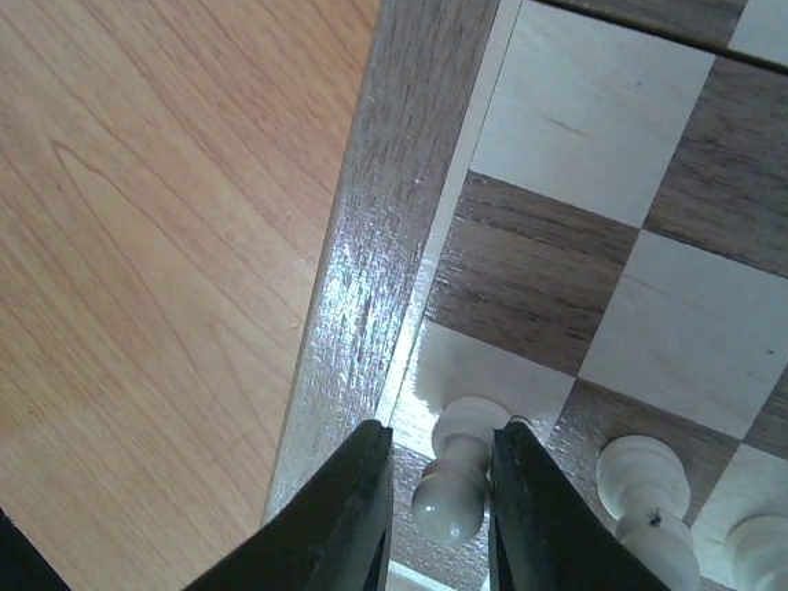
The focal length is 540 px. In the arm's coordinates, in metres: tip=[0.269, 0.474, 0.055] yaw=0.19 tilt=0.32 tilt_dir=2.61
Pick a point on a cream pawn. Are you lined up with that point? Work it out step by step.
Cream pawn: at (453, 500)
Where the gripper would land: (446, 451)
Error right in the picture ≈ 0.004 m
Error up in the picture ≈ -0.001 m
Picture right, in the arm's axes = (cos(yaw), sin(yaw)) = (cos(0.19), sin(0.19)) = (0.982, 0.189)
Picture up, in the arm's axes = (-sin(yaw), cos(yaw)) = (-0.189, 0.982)
Move = error right · picture right + error up · picture up = 0.004 · (0.982, 0.189) + (-0.001) · (-0.189, 0.982) = (0.004, 0.000) m
New position = tip + move = (0.269, 0.474) + (0.004, 0.000) = (0.273, 0.474) m
Distance to move = √(0.004² + 0.000²) = 0.004 m
Lined up (within 0.02 m)? 0.004 < 0.02, so yes
